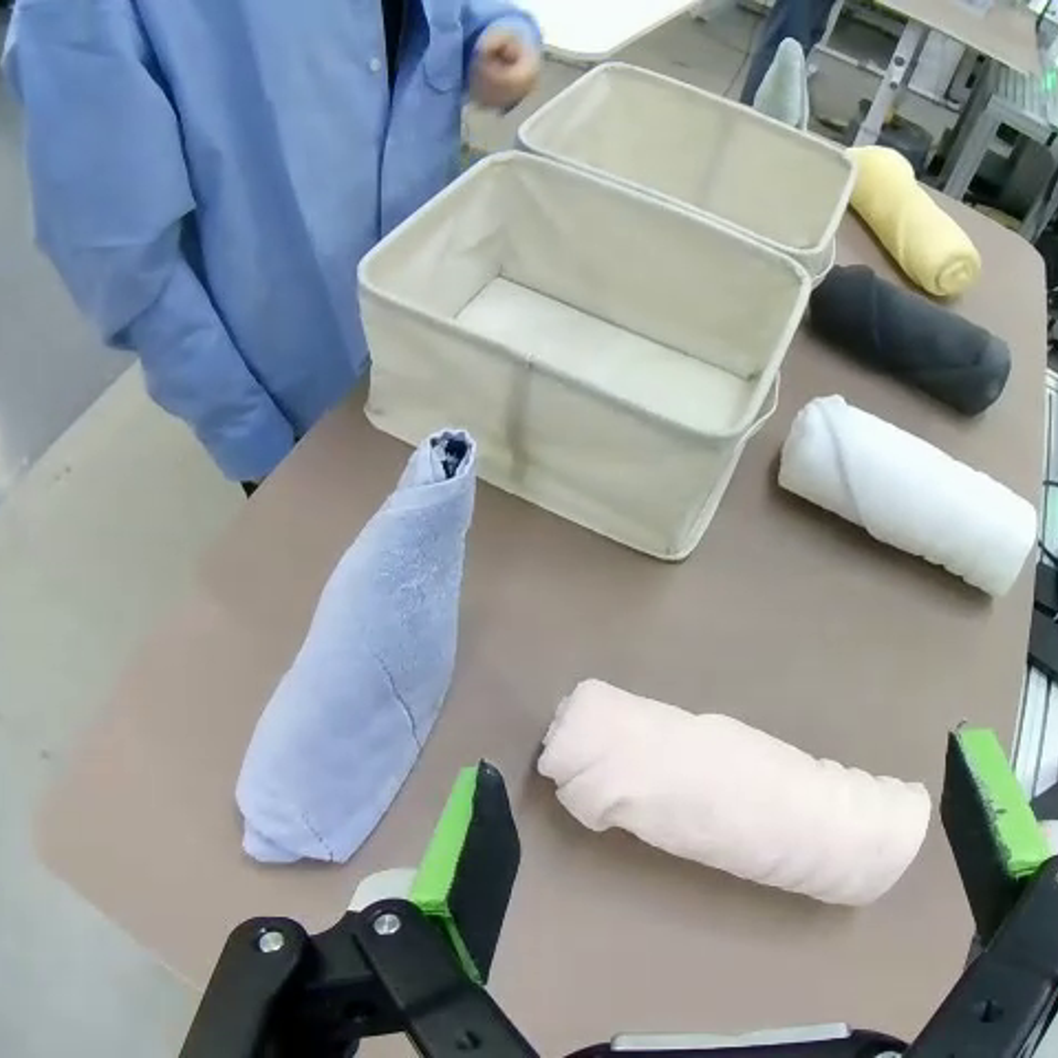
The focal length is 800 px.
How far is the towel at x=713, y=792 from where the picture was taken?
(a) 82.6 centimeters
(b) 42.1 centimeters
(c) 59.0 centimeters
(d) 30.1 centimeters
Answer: b
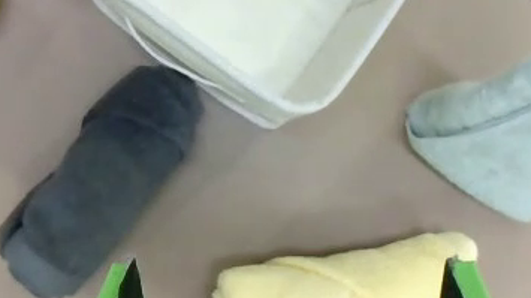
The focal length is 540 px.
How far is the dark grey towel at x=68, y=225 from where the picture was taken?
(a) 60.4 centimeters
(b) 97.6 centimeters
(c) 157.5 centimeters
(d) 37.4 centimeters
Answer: d
